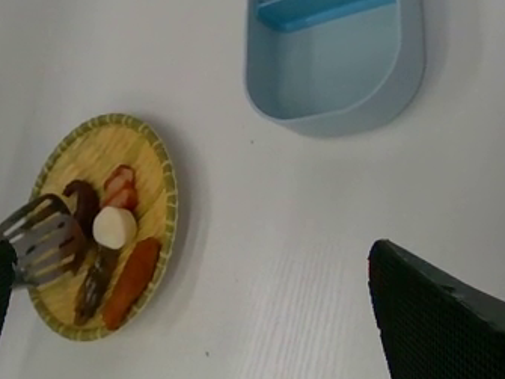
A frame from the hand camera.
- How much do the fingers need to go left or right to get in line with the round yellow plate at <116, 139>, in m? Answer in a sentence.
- The side-to-side move that centers the gripper on the round yellow plate at <116, 139> is 0.064m left.
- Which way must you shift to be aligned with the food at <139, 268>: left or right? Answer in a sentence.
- To grasp the food at <139, 268>, the jaws have to slide left.
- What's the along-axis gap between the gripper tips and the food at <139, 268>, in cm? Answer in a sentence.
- The gripper's remaining advance to be level with the food at <139, 268> is 12.9cm.
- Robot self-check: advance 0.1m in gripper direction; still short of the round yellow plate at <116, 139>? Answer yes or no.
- Yes
